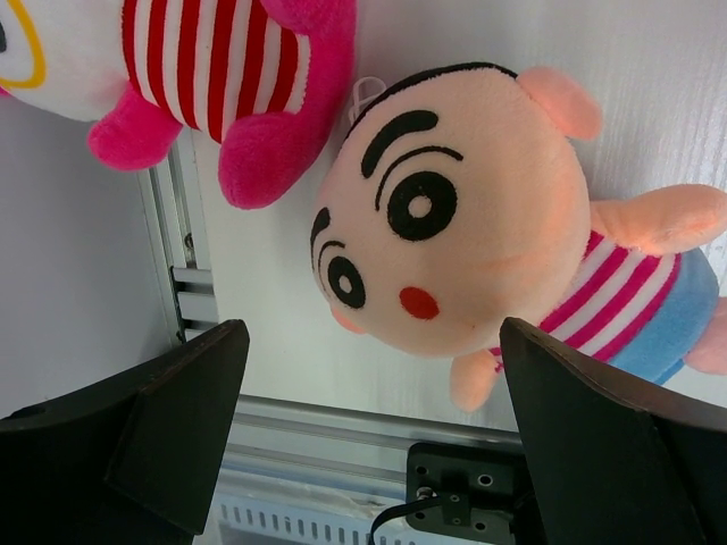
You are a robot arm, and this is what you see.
Camera-to-peach-headed doll @ 454,216 range?
[A] 0.089 m [B] 0.202 m [C] 0.134 m [D] 0.303 m
[C]
How far is the spot at 242,49 from where the picture was taken?
[A] 0.115 m [B] 0.168 m
[B]
Which sits closer to the camera, the magenta-limbed doll @ 227,68 or the spot at 277,323, in this frame?
[A] the magenta-limbed doll @ 227,68 [B] the spot at 277,323
[A]
Distance of the spot at 259,393 from the lens?
[A] 0.481 m [B] 0.755 m [C] 0.196 m [D] 0.307 m
[D]
depth check: the spot at 266,184 vs the spot at 468,516, which is farther
[A] the spot at 266,184 [B] the spot at 468,516
[B]
which of the spot at 603,17 and the spot at 195,173 does the camera see from farther away
[A] the spot at 195,173 [B] the spot at 603,17
[A]
